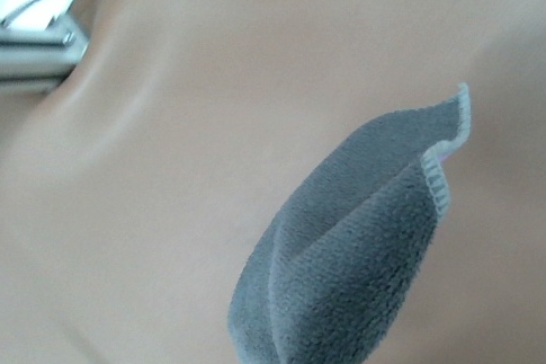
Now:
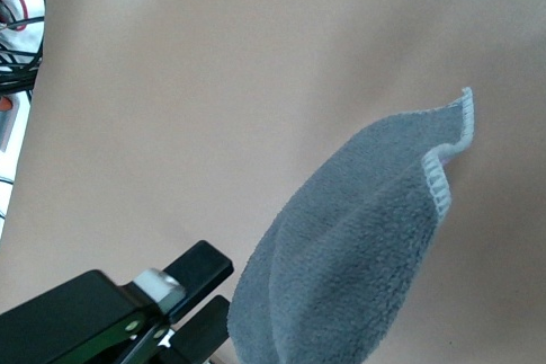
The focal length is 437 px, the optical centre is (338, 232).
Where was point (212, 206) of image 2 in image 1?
[106, 327]
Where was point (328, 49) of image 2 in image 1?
[207, 260]
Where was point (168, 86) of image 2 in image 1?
[78, 235]
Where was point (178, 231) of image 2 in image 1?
[76, 335]
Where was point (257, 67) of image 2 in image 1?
[152, 250]
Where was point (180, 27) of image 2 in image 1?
[94, 200]
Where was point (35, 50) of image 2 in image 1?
out of view
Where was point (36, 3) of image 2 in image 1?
out of view
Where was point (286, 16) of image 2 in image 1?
[178, 227]
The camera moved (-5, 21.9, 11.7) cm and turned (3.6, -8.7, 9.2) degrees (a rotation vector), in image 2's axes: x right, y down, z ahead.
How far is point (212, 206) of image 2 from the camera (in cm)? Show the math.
Match in image 1: (106, 327)
Lens distortion: small
Corrected for the turn = (106, 327) rotated by (-3.6, 8.7, -9.2) degrees = (201, 379)
Parallax in y = 379 - 206 = 173 px
Pixels from centre = 379 - 232 = 147 px
Depth = (focal length * move down - pixels from centre * move ahead) / parallax = (437 * 21.9 - 147 * 11.7) / 173 = (9570.3 - 1719.9) / 173 = 7850.4 / 173 = 45.4 cm
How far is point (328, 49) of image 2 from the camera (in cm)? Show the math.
Match in image 1: (207, 260)
Lens distortion: small
Corrected for the turn = (207, 260) rotated by (-3.6, 8.7, -9.2) degrees = (284, 301)
Parallax in y = 301 - 49 = 252 px
Pixels from centre = 301 - 232 = 69 px
Depth = (focal length * move down - pixels from centre * move ahead) / parallax = (437 * 21.9 - 69 * 11.7) / 252 = (9570.3 - 807.3) / 252 = 8763 / 252 = 34.8 cm
